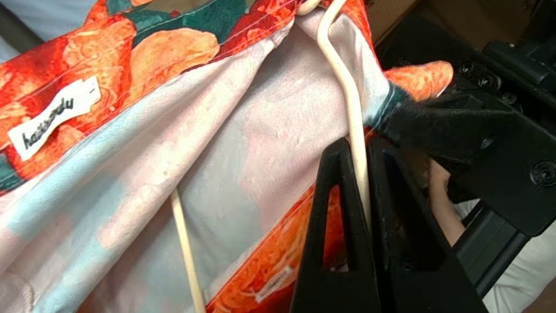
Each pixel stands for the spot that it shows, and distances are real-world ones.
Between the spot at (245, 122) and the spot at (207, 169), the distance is 2.5 cm.
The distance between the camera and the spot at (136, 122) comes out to 15.3 cm.
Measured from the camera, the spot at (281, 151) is 15.4 cm away.
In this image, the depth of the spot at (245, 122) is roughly 16.3 cm.
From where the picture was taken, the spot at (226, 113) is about 16.1 cm away.
